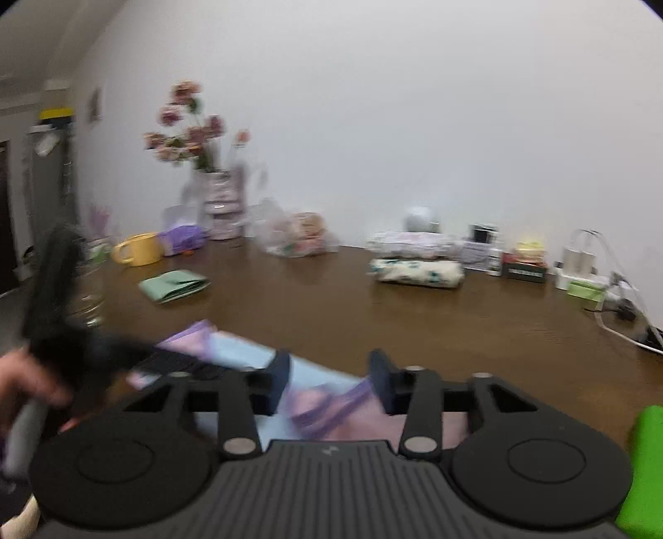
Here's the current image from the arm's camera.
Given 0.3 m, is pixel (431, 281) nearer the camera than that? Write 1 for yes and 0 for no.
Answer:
0
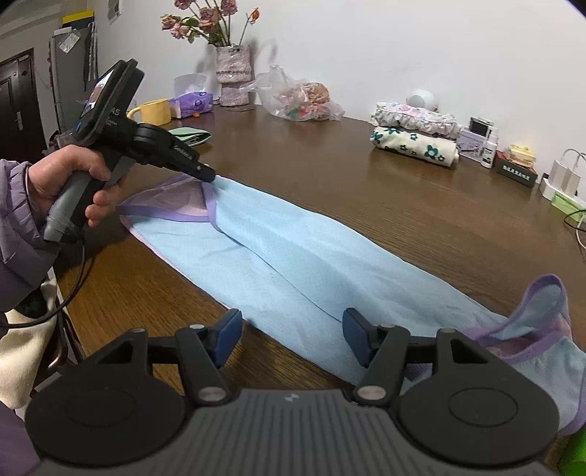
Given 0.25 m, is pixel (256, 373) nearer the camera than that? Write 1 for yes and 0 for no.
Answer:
1
